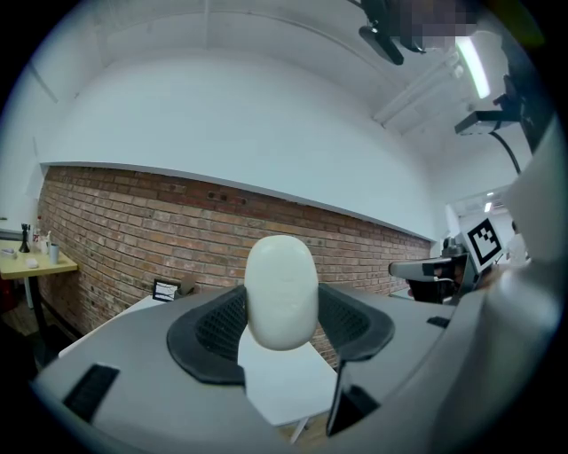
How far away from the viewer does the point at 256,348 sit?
437 mm

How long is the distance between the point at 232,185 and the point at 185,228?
1.108 feet

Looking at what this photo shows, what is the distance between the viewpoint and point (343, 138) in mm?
908

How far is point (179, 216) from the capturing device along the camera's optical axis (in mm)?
616

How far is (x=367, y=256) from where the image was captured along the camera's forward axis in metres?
1.038

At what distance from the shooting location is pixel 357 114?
3.498 feet

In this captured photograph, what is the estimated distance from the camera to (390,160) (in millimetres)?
1156

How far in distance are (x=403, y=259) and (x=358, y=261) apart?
90.6cm

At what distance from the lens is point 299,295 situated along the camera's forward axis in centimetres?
8.9

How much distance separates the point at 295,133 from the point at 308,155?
17.3 centimetres

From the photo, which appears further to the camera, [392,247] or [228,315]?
[392,247]

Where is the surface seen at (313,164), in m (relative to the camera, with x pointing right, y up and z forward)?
(0.186, 0.373, 0.766)

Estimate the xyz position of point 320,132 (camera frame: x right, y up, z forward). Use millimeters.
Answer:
(269, 666, 828)

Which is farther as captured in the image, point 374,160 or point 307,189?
point 374,160

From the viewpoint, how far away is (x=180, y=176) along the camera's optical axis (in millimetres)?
569

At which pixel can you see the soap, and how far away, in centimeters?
(280,290), 8.9 centimeters

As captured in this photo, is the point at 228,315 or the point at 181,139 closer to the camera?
the point at 228,315

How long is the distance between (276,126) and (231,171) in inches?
16.58
